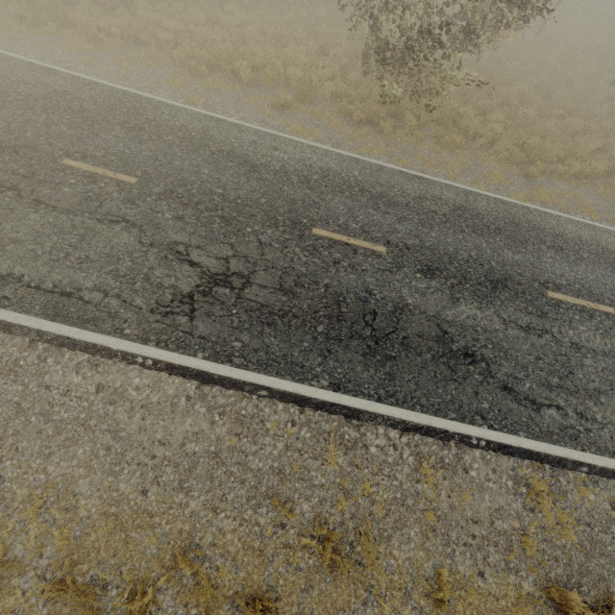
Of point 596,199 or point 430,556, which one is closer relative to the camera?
point 430,556

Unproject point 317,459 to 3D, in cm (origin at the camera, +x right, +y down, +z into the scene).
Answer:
(16, 242, 489)

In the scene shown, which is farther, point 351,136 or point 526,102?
point 526,102

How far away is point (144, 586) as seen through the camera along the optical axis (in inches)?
150

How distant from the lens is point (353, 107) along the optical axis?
34.5ft

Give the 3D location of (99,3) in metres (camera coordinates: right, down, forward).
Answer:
(-7.71, -11.27, 11.39)

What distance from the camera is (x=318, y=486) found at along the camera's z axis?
15.4 ft

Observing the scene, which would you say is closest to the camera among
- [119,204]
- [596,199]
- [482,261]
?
[119,204]

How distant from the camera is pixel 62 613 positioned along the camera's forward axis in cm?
359

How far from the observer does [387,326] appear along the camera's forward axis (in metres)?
6.14

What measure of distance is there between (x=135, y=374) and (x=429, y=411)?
16.6ft

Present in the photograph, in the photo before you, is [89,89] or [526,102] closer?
[89,89]

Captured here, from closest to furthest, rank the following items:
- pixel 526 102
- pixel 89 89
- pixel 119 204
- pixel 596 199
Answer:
1. pixel 119 204
2. pixel 89 89
3. pixel 596 199
4. pixel 526 102

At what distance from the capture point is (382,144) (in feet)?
32.7

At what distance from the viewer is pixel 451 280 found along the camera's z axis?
23.2ft

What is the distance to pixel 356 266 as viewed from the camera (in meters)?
6.76

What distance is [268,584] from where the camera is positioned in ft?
13.2

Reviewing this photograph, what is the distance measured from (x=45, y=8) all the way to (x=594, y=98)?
24.0 meters

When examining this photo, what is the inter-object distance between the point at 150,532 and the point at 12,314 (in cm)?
409

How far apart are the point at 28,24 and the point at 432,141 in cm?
1380

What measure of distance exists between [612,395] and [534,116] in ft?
39.3

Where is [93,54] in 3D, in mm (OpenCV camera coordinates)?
(-6790, -8041, 9766)

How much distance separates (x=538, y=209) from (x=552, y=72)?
41.4 ft
